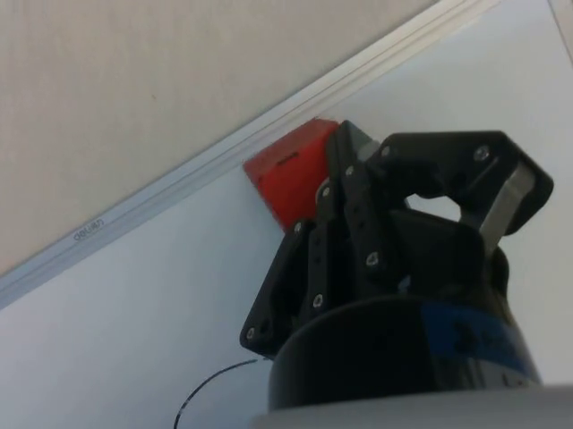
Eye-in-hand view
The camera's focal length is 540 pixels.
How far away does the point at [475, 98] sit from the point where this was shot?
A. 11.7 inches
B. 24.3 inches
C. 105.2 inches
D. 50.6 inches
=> A
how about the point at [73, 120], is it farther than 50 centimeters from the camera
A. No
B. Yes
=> A
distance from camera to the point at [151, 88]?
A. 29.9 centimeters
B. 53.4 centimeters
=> A
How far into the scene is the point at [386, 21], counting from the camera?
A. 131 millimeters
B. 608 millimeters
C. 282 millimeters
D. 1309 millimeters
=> C
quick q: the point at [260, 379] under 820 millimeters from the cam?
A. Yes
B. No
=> A
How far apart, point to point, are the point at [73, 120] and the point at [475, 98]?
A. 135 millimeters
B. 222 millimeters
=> B
